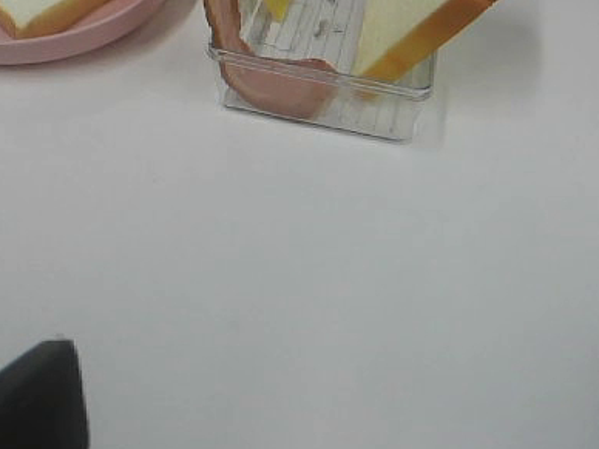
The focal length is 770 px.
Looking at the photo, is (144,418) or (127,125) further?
(127,125)

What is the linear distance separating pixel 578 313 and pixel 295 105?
20.1 cm

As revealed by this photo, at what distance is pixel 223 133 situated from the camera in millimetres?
463

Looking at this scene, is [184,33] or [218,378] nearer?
[218,378]

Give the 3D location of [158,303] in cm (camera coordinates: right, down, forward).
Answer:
(-7.0, 3.9, 39.4)

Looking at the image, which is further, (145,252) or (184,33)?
(184,33)

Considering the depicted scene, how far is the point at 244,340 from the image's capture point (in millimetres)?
384

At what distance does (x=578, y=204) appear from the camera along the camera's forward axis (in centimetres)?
44.7

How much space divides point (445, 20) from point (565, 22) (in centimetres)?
16.9

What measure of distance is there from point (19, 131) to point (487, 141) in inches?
10.98

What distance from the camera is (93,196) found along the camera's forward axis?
43.1 cm

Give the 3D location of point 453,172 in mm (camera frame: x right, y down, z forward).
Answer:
(92, -31, 456)

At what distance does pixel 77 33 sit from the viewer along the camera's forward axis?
18.38 inches

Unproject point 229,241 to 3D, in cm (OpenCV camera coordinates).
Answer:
(-3.8, 0.9, 41.8)

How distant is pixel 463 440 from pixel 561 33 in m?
0.317

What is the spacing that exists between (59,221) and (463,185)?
0.227m

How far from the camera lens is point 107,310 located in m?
0.390

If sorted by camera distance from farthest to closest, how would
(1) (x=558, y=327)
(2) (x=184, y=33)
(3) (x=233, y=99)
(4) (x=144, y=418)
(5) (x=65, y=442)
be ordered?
(2) (x=184, y=33)
(3) (x=233, y=99)
(1) (x=558, y=327)
(4) (x=144, y=418)
(5) (x=65, y=442)

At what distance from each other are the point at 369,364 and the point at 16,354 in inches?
6.56

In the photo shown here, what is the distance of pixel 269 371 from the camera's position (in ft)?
1.230

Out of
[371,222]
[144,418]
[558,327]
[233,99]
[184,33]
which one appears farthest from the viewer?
[184,33]

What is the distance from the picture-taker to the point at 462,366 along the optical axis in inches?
15.02

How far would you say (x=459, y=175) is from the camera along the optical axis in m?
0.455
